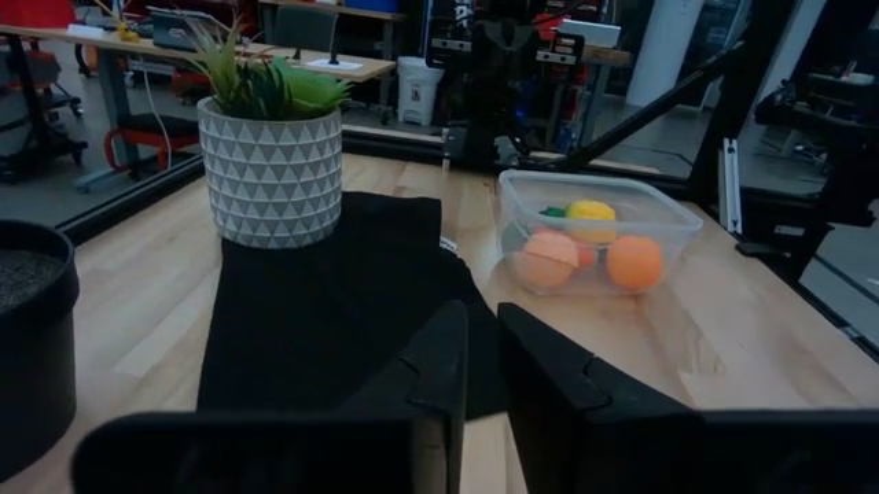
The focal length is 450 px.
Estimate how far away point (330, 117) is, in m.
0.423
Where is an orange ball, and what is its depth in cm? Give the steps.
Pixel: (636, 262)
Opposite edges: (607, 263), (662, 263)
Span in pixels = 662 - 607 = 55 px
Actual span ≈ 5.4 cm
Distance from the camera = focal length × actual span / span in pixels = 450 × 5.4 / 55 = 44.2 cm
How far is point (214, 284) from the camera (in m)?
0.378
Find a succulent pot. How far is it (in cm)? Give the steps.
Pixel: (272, 159)
Opposite edges: (206, 172), (339, 172)
Span in pixels = 339 - 206 = 133 px
Actual span ≈ 12.4 cm
Distance from the camera = focal length × actual span / span in pixels = 450 × 12.4 / 133 = 42.0 cm
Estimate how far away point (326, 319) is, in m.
0.340
